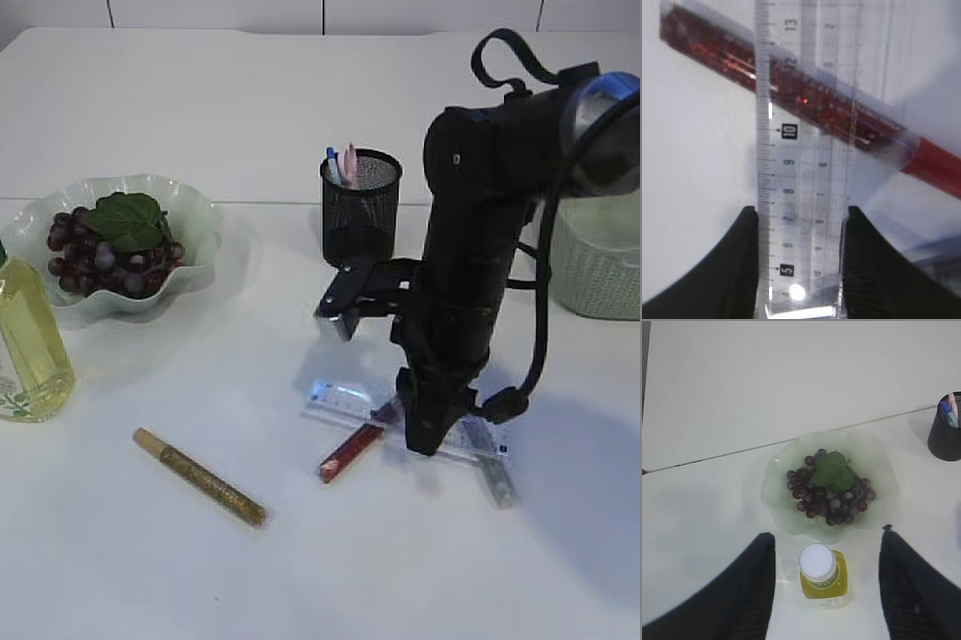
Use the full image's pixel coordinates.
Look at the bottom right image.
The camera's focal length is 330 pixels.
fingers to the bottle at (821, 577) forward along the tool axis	7 inches
